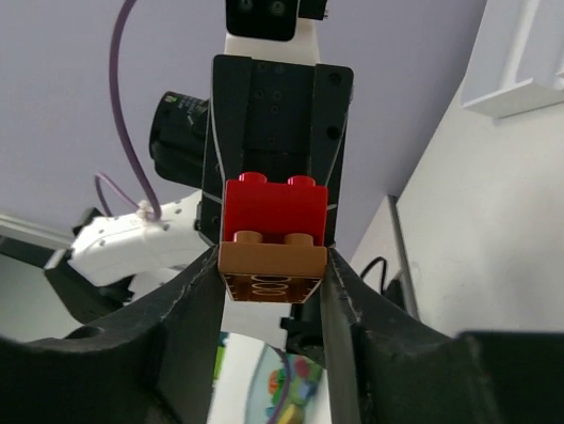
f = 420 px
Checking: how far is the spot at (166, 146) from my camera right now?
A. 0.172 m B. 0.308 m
B
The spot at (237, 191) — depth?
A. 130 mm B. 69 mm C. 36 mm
A
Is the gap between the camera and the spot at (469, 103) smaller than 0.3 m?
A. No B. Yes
A
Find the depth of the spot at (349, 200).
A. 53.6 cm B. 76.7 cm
B
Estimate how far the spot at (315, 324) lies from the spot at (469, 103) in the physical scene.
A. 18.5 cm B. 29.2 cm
B
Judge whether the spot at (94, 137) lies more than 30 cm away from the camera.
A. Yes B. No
A
